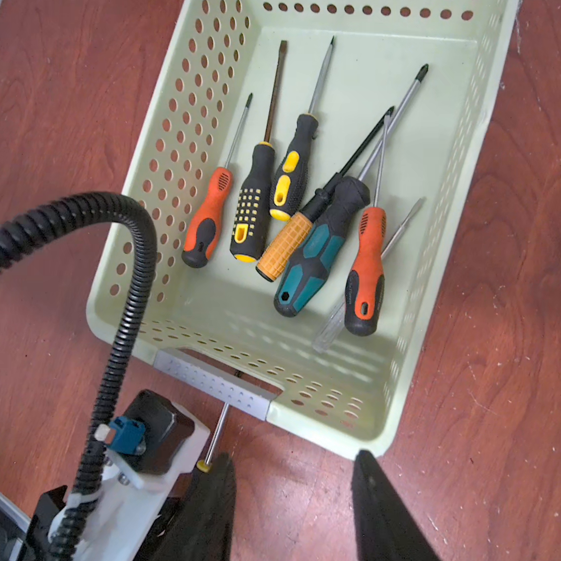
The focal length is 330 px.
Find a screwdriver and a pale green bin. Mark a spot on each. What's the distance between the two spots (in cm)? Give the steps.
Screwdriver: at (251, 224), depth ≈ 26.8 cm
Pale green bin: at (340, 401), depth ≈ 21.3 cm
Difference in the image plane ≈ 13.2 cm
Depth difference = 26.8 − 21.3 = 5.5 cm
Straight-line distance = √(difference in the image plane² + depth difference²) = √(13.2² + 5.5²) = 14.3 cm
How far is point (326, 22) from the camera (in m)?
0.280
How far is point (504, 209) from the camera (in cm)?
23.5
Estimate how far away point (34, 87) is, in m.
0.387
